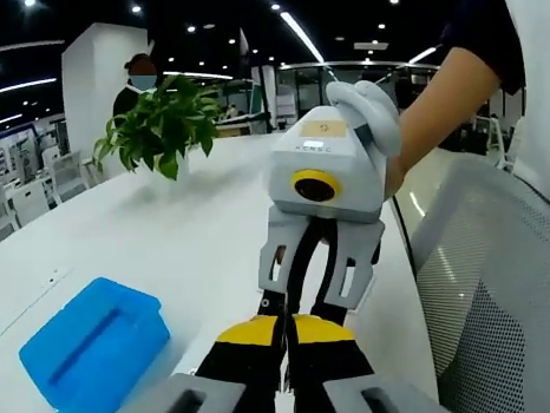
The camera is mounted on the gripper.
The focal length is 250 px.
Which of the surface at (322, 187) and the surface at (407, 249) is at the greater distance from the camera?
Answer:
the surface at (407, 249)
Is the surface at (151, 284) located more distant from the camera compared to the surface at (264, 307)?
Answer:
yes
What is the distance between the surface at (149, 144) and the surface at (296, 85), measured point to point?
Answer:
around 521.9 cm
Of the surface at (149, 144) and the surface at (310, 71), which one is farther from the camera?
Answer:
the surface at (310, 71)
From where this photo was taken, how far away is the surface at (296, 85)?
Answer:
around 506.0 cm
